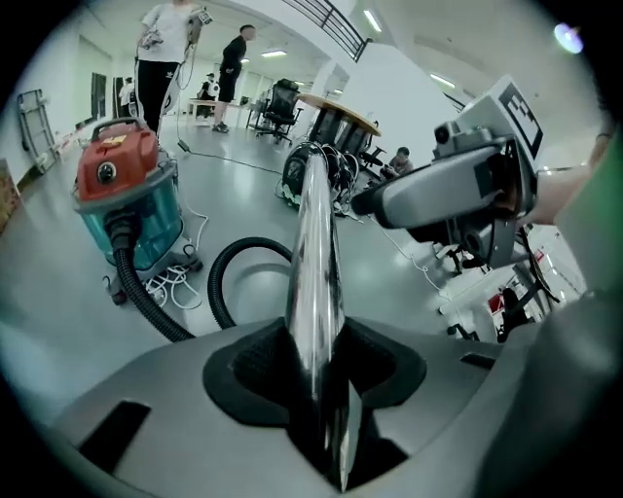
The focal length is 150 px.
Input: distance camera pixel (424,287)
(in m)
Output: Looks like 0.988 metres.
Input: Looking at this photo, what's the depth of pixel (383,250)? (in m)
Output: It's 1.086 metres away.
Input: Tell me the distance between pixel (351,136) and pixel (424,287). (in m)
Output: Close to 1.818 metres.
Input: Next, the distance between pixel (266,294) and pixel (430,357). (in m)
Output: About 0.901 metres apart.
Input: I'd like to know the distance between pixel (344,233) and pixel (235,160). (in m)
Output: They're about 1.201 metres apart.
